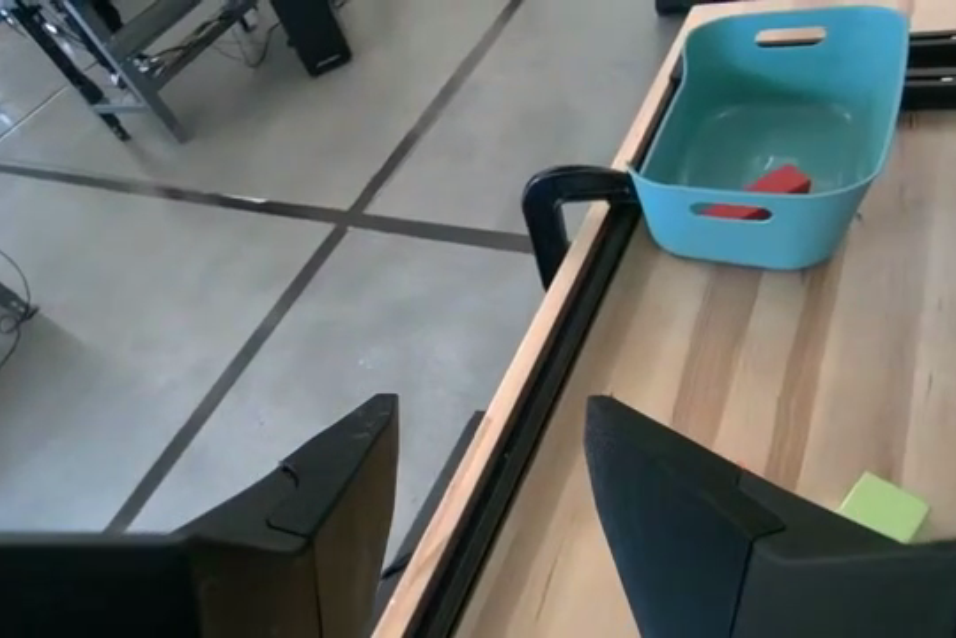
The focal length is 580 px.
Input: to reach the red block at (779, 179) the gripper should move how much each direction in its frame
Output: 22.4 cm to the right, 1.4 cm up, 32.1 cm forward
